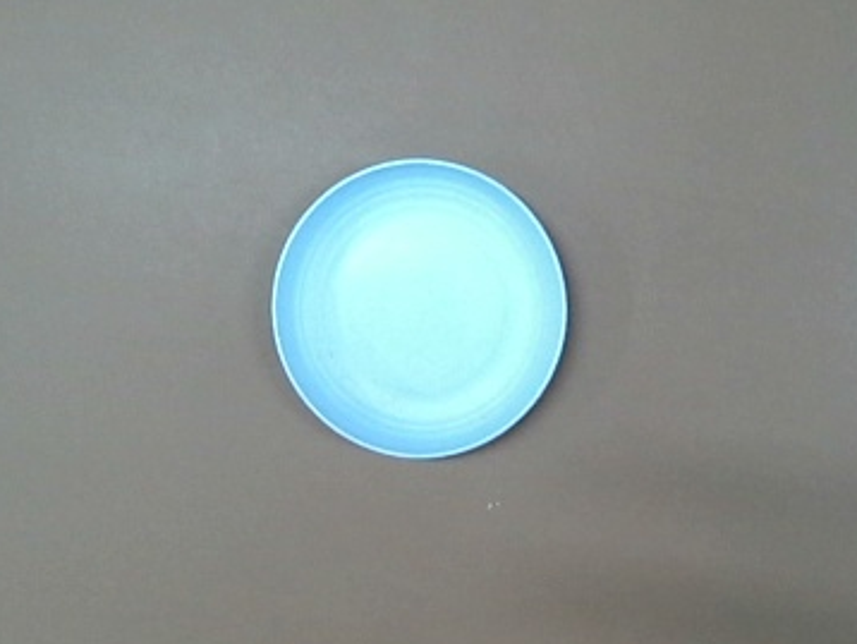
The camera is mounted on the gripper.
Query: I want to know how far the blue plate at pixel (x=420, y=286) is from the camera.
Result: 63.8 centimeters
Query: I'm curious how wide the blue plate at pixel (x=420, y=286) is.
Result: 19.7 centimeters
